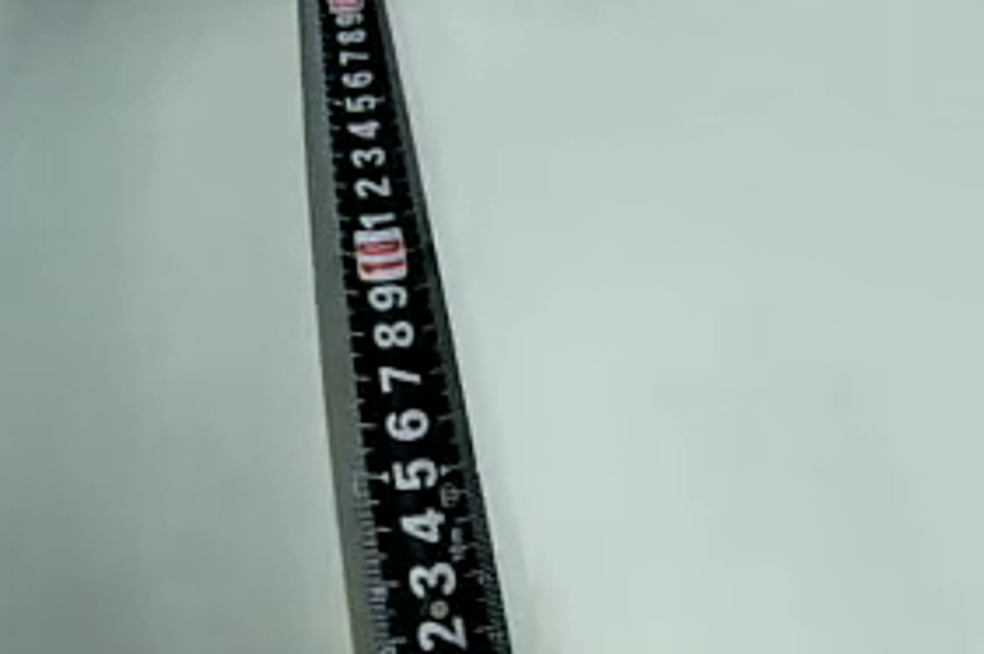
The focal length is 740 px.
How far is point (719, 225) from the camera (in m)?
0.18
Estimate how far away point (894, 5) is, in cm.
23.2
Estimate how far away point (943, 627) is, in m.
0.13
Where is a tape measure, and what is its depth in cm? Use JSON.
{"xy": [407, 487], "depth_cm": 14.1}
